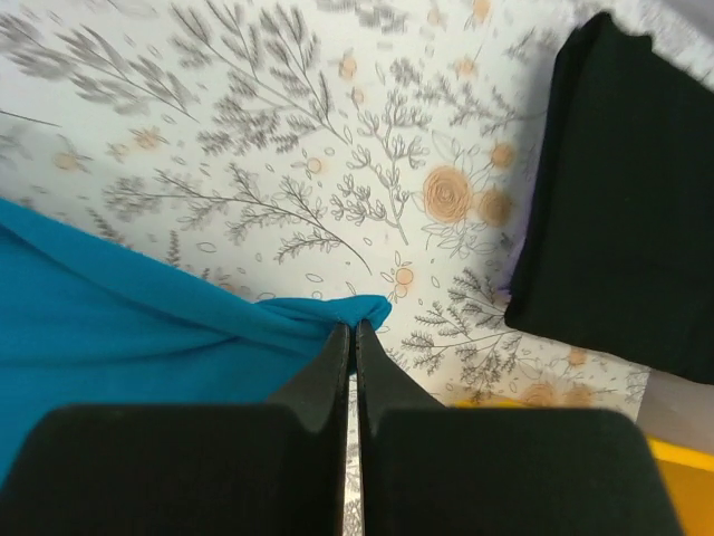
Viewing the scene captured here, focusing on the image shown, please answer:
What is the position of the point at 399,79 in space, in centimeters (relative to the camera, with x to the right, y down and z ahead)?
(2.9, -12.9, 29.2)

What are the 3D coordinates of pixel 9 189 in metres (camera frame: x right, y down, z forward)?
(-0.177, -0.042, 0.220)

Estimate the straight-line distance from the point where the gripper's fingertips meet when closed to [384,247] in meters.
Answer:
0.15

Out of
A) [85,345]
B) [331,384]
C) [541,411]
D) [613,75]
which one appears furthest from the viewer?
[613,75]

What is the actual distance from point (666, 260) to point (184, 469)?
1.201 ft

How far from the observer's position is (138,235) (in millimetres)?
242

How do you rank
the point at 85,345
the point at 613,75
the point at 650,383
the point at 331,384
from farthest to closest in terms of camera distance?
1. the point at 650,383
2. the point at 613,75
3. the point at 85,345
4. the point at 331,384

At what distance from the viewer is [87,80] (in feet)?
0.76

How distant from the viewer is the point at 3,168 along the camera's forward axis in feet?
0.72

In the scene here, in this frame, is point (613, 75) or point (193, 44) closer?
point (193, 44)

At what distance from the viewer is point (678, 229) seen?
1.030 feet

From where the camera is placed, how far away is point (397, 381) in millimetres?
92

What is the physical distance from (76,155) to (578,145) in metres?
0.29

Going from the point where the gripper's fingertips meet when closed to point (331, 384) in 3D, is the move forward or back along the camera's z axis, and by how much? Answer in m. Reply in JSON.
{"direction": "back", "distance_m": 0.059}

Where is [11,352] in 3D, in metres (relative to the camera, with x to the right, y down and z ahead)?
(-0.143, 0.033, 0.179)

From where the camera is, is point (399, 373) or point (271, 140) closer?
point (399, 373)

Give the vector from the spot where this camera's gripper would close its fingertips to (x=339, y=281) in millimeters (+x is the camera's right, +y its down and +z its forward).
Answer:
(-10, -13, 134)

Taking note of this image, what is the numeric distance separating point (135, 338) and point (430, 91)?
0.786ft

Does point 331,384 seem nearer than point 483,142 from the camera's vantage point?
Yes

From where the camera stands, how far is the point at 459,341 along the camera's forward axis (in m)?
0.32

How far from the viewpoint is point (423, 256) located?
30.3 centimetres

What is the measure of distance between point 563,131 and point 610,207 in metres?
0.06

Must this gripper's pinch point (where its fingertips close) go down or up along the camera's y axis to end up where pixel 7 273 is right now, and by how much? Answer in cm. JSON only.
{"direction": "up", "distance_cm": 1.9}

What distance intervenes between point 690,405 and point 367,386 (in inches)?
16.61

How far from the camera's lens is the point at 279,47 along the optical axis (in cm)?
26.4

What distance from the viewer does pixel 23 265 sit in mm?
180
